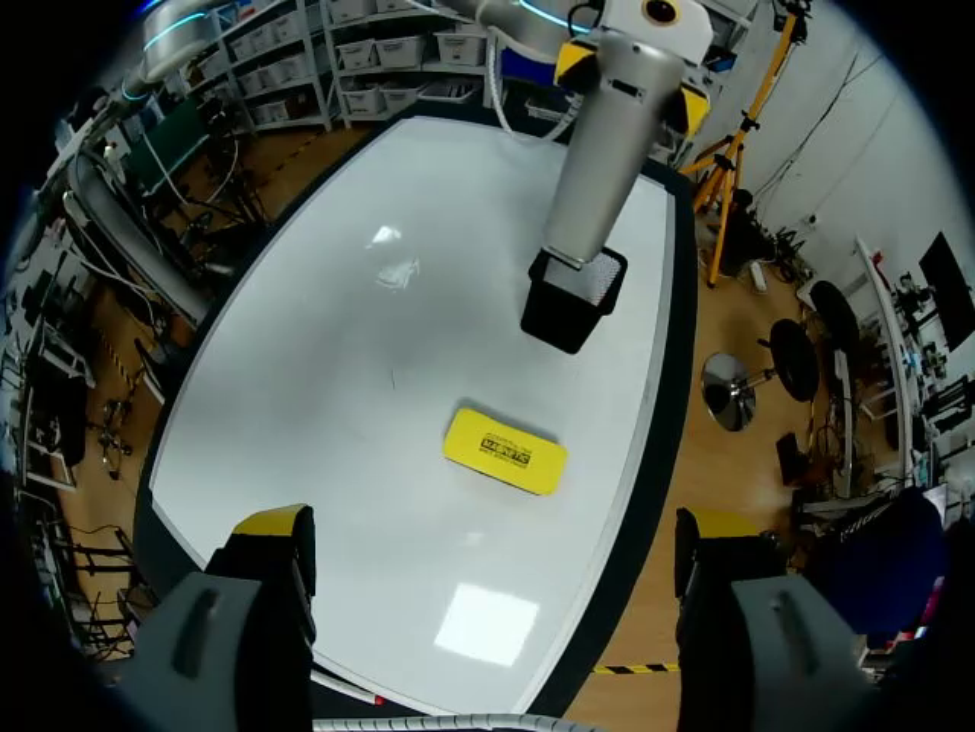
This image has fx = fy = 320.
What's the depth of the yellow eraser in this frame? Round it. Write numbers in words.
eleven inches

width of the yellow eraser? Round it. Write numbers in words.
two inches

I need the length of the yellow eraser. Round it. Write numbers in words.
four inches

